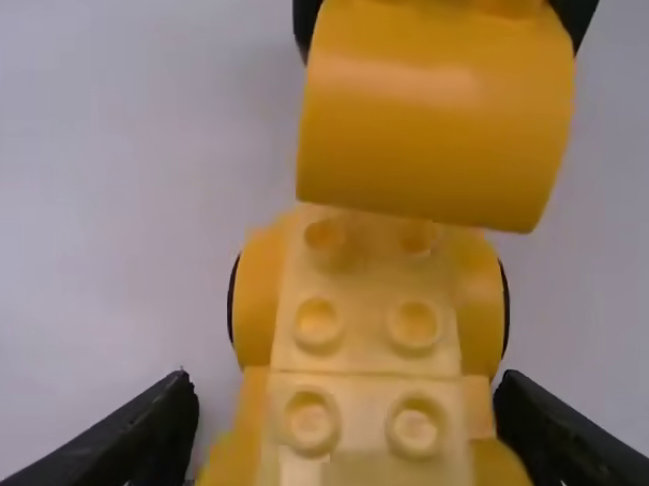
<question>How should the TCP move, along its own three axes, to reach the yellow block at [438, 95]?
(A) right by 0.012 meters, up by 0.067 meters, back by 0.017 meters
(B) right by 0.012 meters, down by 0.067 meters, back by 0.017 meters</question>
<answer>A</answer>
